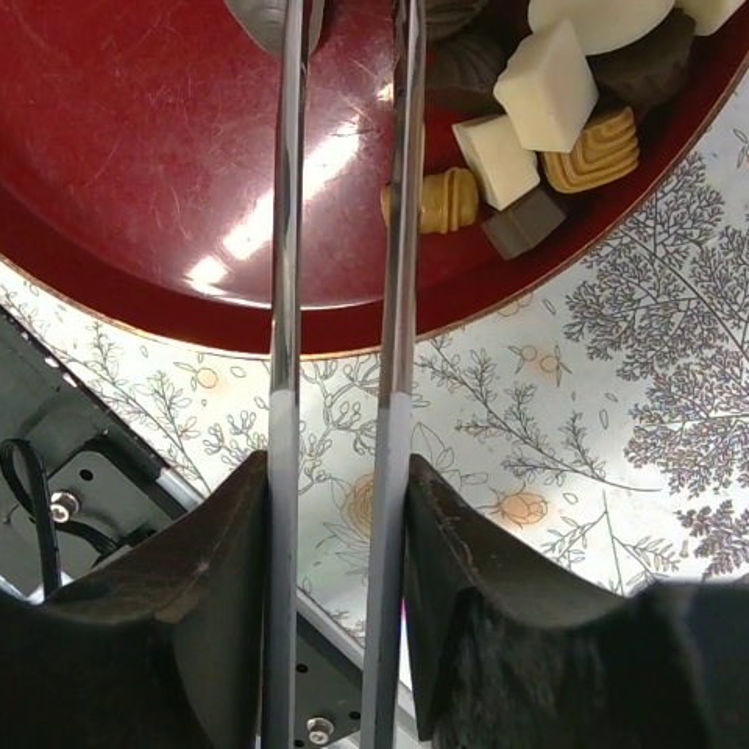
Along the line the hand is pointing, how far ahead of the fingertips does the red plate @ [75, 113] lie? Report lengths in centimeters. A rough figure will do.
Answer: Roughly 14 cm ahead of the tips.
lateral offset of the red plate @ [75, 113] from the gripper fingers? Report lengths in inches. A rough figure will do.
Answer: About 4 in to the left.
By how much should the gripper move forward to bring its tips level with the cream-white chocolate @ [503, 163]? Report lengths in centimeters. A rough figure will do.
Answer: 10 cm forward.
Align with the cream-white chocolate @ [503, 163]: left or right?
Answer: Hmm, right.
